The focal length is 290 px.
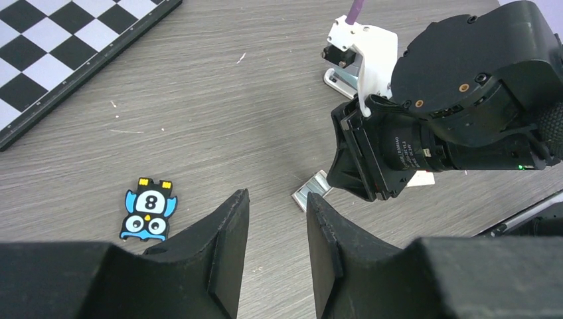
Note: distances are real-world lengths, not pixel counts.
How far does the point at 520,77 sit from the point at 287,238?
0.294 meters

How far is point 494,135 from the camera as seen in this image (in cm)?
15.9

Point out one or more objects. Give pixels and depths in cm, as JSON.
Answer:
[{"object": "black-and-blue owl gadget", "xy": [149, 209], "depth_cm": 31.5}]

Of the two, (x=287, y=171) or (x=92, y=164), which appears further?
(x=287, y=171)

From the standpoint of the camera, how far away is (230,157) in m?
0.378

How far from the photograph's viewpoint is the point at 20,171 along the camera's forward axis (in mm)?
306

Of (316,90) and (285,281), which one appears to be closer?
(285,281)

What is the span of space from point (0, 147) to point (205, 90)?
226 millimetres

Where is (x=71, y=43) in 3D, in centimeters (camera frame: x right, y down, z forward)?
(-25.2, -14.1, 34.0)

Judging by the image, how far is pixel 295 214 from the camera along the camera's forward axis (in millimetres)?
380

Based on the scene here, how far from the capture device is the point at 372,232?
1.327 ft

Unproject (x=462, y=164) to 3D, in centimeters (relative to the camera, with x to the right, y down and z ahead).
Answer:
(13.0, 0.2, 20.5)

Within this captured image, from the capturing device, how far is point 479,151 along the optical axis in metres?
0.190

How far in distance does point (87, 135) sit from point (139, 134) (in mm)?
57

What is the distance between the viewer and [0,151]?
296 millimetres

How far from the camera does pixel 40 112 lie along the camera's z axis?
0.309 meters

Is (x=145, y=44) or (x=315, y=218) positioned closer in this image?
(x=315, y=218)

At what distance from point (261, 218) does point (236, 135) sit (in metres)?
0.116
